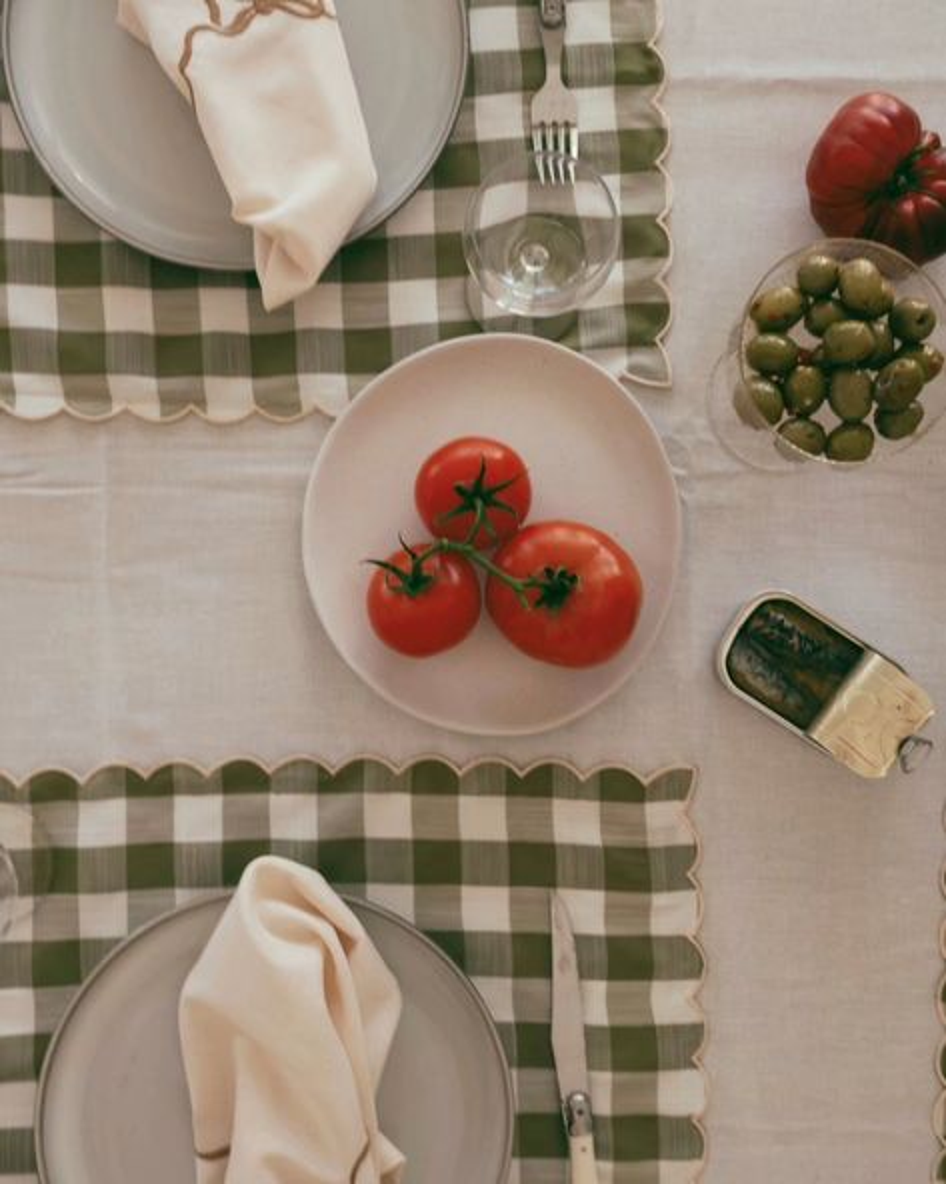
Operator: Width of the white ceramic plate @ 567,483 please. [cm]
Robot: Close to 20.4 centimeters.
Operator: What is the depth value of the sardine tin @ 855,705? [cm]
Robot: I'd estimate 107.1 centimeters.
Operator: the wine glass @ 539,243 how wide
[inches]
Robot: Maybe 3.1 inches.
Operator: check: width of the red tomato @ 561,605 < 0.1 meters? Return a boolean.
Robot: True
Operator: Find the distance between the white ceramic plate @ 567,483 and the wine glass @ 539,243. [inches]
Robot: It comes to 5.0 inches.
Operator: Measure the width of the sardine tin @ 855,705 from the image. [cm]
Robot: I'd put it at 5.8 centimeters.
